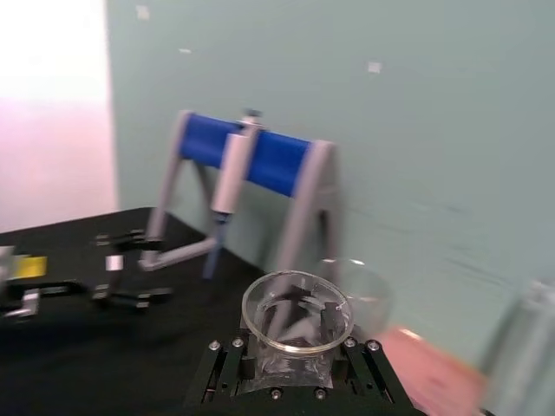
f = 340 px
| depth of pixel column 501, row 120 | 33.1 centimetres |
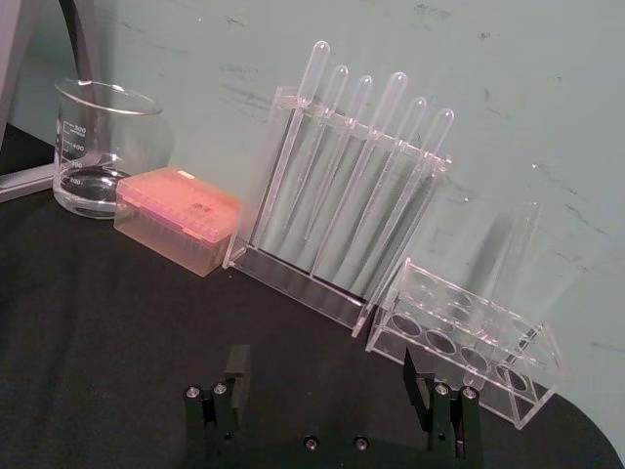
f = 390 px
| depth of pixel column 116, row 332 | 28.2 centimetres |
